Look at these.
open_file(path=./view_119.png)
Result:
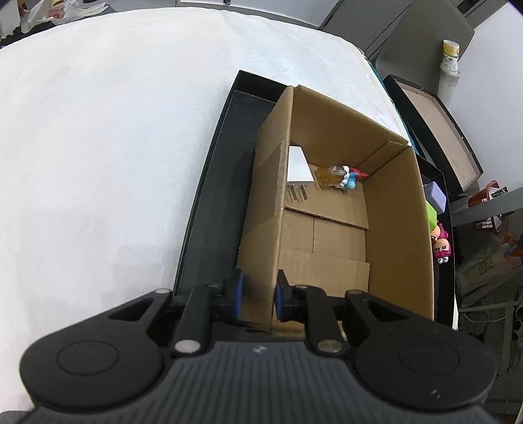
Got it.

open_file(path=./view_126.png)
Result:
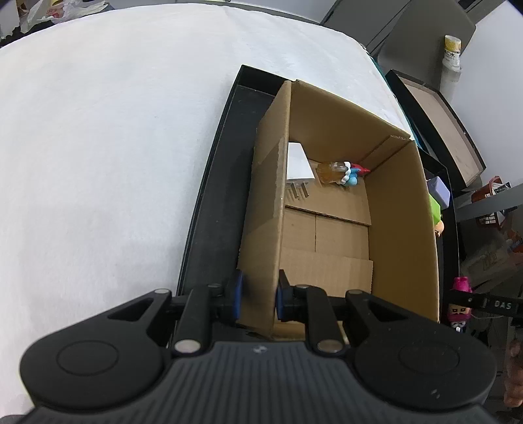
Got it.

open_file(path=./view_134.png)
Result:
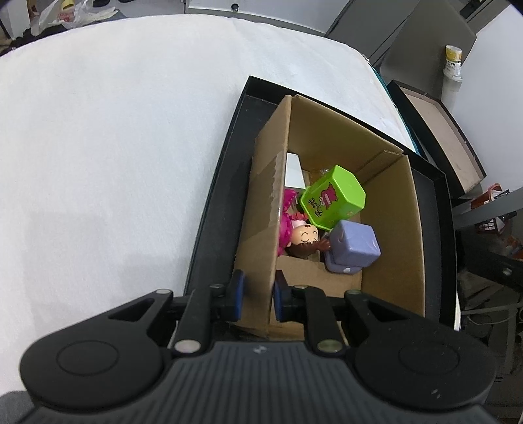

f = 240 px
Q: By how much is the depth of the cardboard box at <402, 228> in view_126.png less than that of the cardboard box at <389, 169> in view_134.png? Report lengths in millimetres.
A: 38 millimeters
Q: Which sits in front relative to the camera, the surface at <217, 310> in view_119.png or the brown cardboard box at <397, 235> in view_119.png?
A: the surface at <217, 310> in view_119.png
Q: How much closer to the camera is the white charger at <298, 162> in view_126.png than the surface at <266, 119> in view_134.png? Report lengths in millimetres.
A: 73 millimeters
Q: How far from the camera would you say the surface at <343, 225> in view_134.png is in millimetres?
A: roughly 211 millimeters
